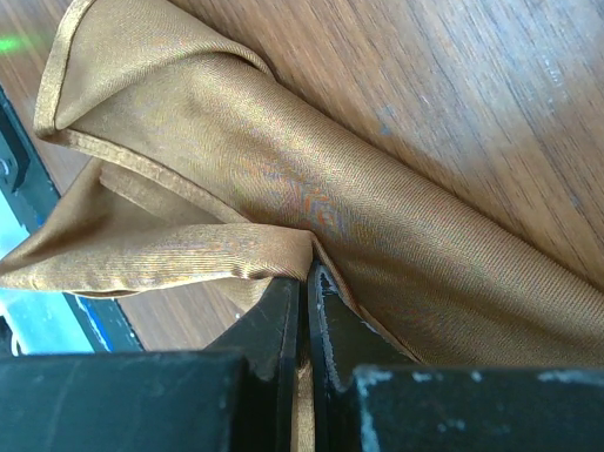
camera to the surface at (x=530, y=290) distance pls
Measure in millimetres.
The surface at (x=530, y=290) sits 101 mm from the camera.
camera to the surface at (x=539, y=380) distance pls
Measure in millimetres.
The surface at (x=539, y=380) sits 33 mm from the camera.
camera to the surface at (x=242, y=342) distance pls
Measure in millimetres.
The surface at (x=242, y=342) sits 84 mm from the camera.
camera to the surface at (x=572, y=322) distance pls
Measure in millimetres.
The surface at (x=572, y=322) sits 97 mm from the camera.
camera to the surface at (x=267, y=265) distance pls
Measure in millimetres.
The surface at (x=267, y=265) sits 130 mm from the camera.
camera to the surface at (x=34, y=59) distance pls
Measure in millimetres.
The surface at (x=34, y=59) sits 267 mm from the camera.
